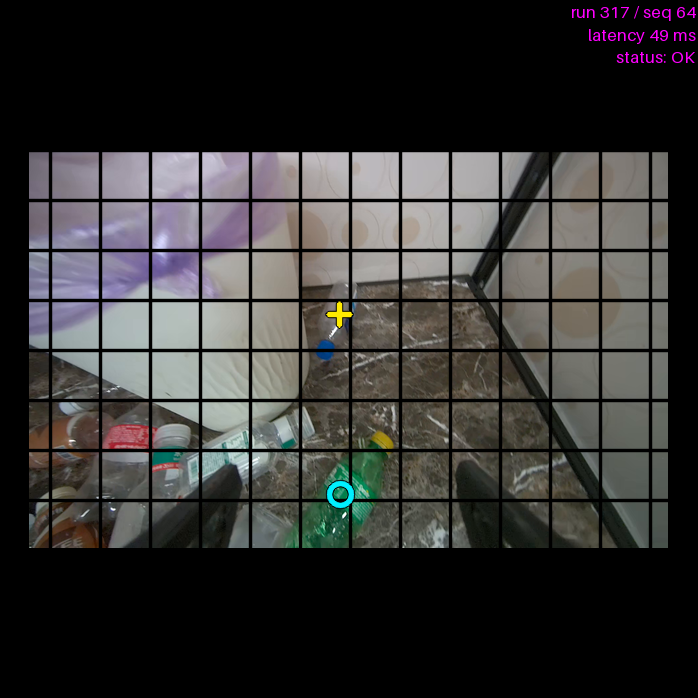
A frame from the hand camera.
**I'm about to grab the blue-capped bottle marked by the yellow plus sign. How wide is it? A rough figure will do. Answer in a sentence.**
A grasp on the blue-capped bottle marked by the yellow plus sign requires a jaw opening of about 6cm.

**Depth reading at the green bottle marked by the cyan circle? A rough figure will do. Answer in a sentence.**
The camera is separated from the green bottle marked by the cyan circle by 25cm.

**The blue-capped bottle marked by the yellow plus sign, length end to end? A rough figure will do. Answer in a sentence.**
From one end to the other, the blue-capped bottle marked by the yellow plus sign is roughly 16cm.

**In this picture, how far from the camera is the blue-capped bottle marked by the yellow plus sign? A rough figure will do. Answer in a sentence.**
The distance from the camera to the blue-capped bottle marked by the yellow plus sign is 41cm.

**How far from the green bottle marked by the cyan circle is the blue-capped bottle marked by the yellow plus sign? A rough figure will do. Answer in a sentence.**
The green bottle marked by the cyan circle lies at a distance from the blue-capped bottle marked by the yellow plus sign of about 26cm.

